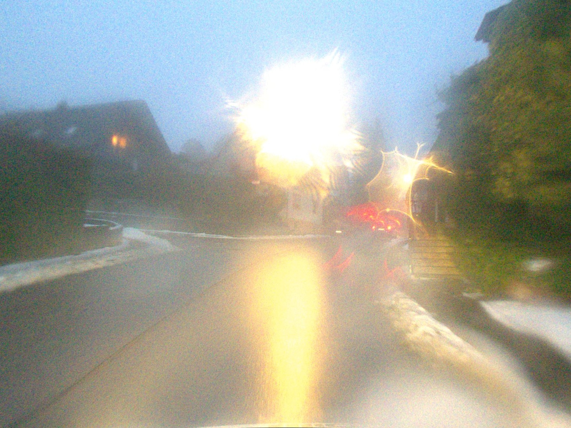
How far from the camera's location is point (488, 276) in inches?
441

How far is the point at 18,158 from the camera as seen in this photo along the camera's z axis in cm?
1407

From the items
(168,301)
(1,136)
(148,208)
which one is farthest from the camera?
(148,208)

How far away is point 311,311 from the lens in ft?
31.5

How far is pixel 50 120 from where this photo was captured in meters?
16.0

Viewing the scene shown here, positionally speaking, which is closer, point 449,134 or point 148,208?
point 449,134

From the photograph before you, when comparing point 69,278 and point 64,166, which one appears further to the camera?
point 64,166

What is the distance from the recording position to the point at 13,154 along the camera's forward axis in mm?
14005

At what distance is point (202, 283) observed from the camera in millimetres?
12567

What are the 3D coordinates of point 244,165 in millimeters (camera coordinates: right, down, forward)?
(-3758, -4213, 52391)

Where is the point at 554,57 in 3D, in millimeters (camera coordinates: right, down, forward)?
(4373, -2416, 9362)

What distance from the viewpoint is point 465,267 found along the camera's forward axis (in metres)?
12.0

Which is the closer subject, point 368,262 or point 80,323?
point 80,323

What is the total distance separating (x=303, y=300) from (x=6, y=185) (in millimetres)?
7523

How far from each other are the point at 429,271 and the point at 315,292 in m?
4.19

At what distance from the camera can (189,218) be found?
3685cm

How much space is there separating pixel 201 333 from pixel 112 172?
3260 cm

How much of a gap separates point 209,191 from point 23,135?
21.4m

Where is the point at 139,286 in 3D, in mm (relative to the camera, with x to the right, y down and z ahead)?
(-2989, 1423, 11815)

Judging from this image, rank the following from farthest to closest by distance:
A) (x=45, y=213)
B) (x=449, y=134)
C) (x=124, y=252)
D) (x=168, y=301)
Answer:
1. (x=124, y=252)
2. (x=45, y=213)
3. (x=449, y=134)
4. (x=168, y=301)

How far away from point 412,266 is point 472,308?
5455 mm

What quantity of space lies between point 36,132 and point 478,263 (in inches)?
465

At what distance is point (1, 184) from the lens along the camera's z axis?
507 inches
